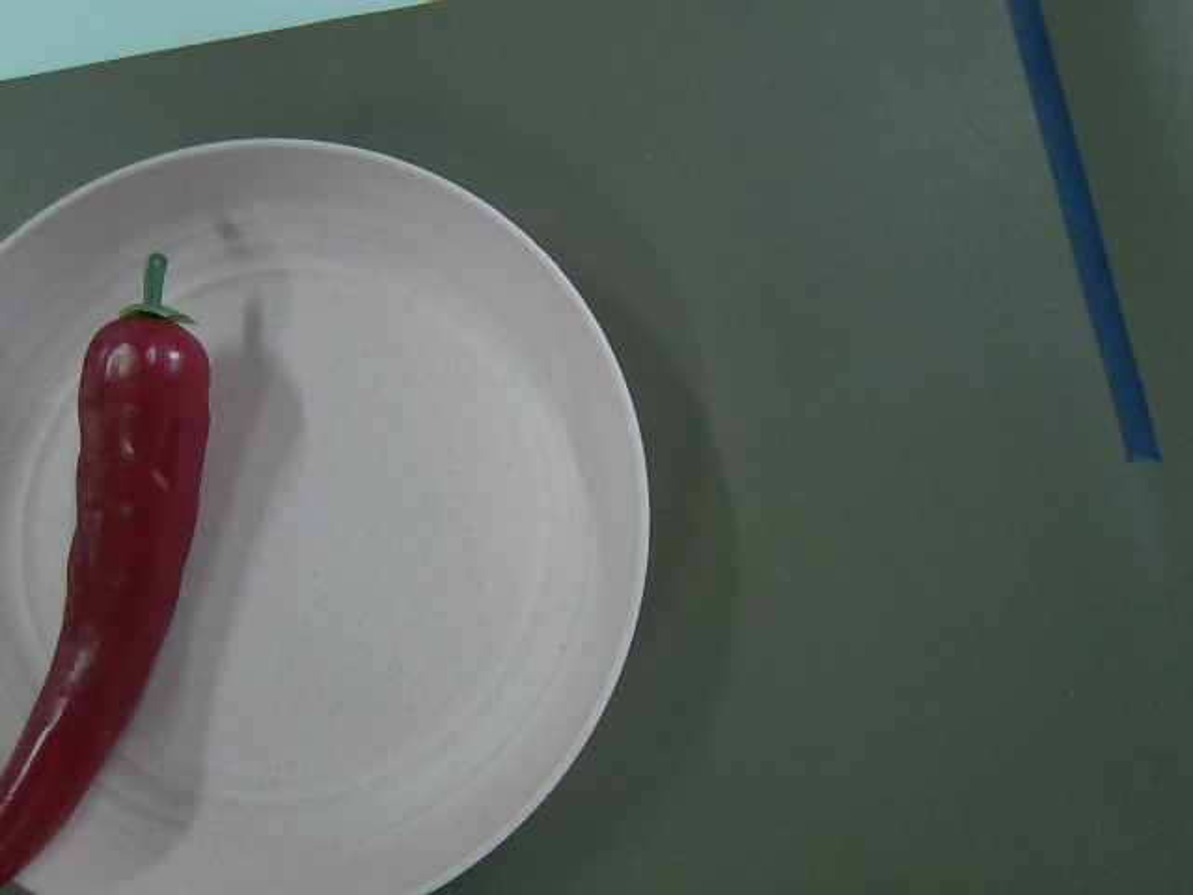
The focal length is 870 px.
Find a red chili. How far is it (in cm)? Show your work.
Location: (123, 562)
Endpoints: (63, 825), (166, 307)
Apparent size = sqrt((166 - 63)**2 + (825 - 307)**2) = 528 px
Physical size ~ 14.8 cm
Distance from the camera = focal length * physical size / apparent size = 870 * 14.8 / 528 = 24.4 cm
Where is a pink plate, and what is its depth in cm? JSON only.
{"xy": [431, 562], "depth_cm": 26.3}
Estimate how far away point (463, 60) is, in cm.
29.3
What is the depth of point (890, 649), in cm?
26.3
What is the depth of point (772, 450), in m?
0.272
